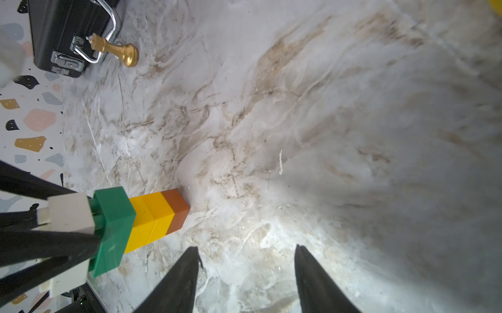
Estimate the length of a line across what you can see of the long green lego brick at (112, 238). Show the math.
Real span: about 6.4 cm
Edges: (112, 187), (112, 269)
Span in pixels = 269 - 187 = 82 px
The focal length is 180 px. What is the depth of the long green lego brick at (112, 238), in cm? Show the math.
Distance from the camera = focal length * real span / span in pixels = 180 * 6.4 / 82 = 14.0 cm
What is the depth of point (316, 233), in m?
0.12
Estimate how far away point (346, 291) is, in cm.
11.2
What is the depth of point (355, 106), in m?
0.11
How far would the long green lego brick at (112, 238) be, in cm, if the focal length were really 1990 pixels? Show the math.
Distance from the camera = focal length * real span / span in pixels = 1990 * 6.4 / 82 = 155.3 cm
